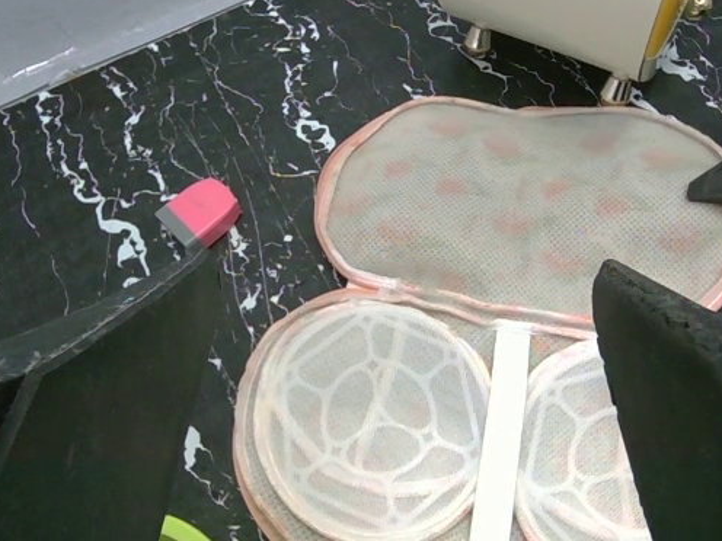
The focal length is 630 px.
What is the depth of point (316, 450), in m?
0.38
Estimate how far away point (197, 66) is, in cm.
56.8
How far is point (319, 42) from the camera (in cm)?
57.5
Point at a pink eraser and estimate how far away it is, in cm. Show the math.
Location: (201, 214)
Endpoints: (176, 235), (230, 190)
Apparent size = sqrt((230 - 176)^2 + (235 - 190)^2) = 70 px
Actual size ≈ 5.0 cm
Depth = focal length * actual size / apparent size = 630 * 5.0 / 70 = 45.0 cm
